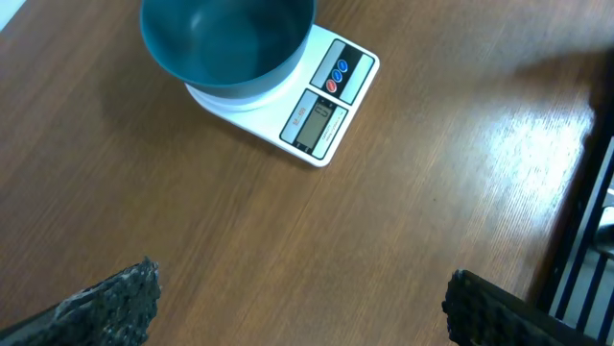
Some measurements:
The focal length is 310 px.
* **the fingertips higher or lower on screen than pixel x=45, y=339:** higher
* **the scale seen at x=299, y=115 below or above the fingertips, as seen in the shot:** above
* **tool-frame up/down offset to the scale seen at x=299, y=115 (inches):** down: 1
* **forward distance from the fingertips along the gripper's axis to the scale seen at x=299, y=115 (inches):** 11
